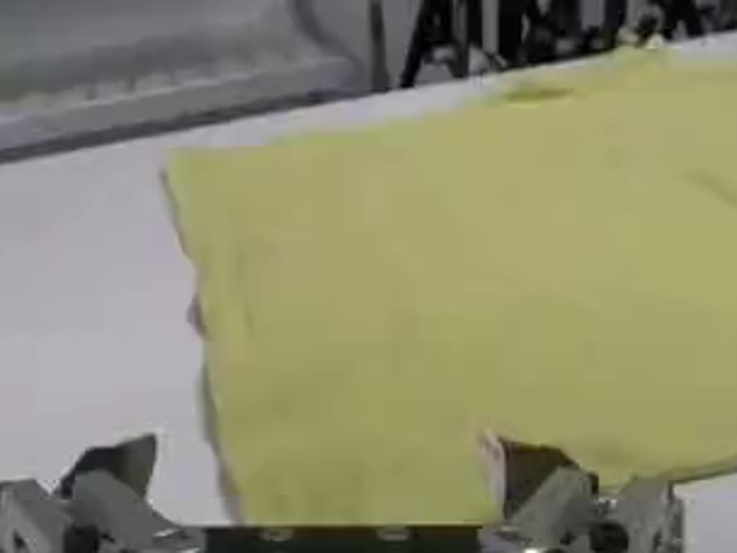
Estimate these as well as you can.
lens-to-spot at pixel (93, 10) distance:
134.9 cm.
the spot at pixel (54, 243) depth from viewpoint:
48.9 cm.
sensor-to-spot at pixel (282, 158) distance:
57.5 cm.
range delta the spot at pixel (306, 69) minus the spot at pixel (488, 187):
59.7 cm.
range offset the spot at pixel (258, 8) behind the spot at pixel (699, 173):
93.5 cm.
3D dist the spot at pixel (699, 173) to the spot at pixel (258, 8):
110.1 cm.
